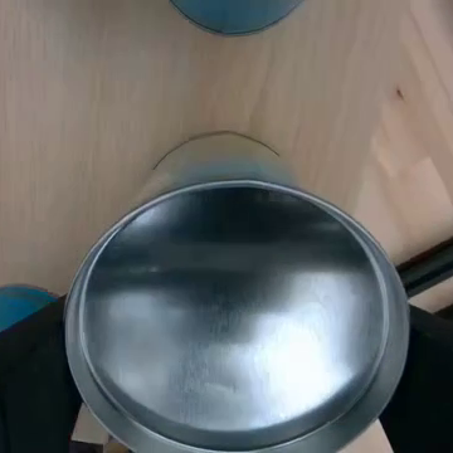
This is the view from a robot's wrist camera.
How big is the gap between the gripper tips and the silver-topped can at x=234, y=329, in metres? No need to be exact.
0.03 m
